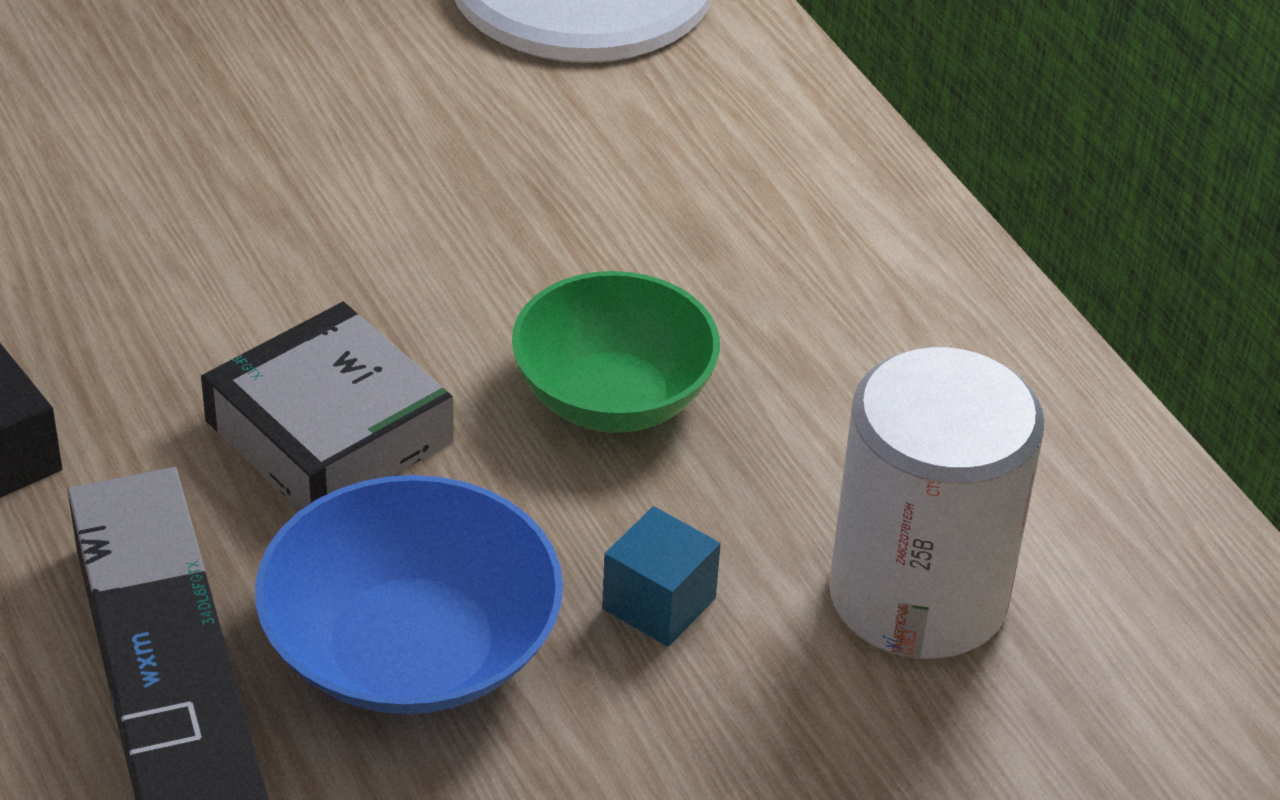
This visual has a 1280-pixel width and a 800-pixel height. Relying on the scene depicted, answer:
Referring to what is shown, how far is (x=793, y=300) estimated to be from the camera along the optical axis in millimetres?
1253

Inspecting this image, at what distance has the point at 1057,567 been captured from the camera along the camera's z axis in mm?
1140

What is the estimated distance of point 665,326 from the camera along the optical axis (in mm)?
1213

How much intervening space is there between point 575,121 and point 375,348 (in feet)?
0.710

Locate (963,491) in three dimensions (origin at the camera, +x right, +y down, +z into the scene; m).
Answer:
(0.122, 0.034, 1.028)

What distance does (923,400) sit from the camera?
3.445 feet

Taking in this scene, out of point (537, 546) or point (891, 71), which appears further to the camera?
point (891, 71)

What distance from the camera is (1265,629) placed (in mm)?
1120

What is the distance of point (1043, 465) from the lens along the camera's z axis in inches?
46.57

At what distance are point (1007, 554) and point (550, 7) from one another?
0.445m

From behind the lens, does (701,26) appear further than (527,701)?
Yes

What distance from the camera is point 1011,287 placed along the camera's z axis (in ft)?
4.152

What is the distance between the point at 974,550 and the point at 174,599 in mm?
310

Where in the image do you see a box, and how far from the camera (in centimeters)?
(327, 406), 115.1 centimeters

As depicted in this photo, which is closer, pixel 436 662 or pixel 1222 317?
pixel 436 662

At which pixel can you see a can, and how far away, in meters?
[934,501], 1.033 meters

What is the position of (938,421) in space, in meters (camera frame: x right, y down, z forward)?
(0.114, 0.008, 1.042)

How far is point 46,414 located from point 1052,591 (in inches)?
16.65

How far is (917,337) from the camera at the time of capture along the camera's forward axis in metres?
1.239
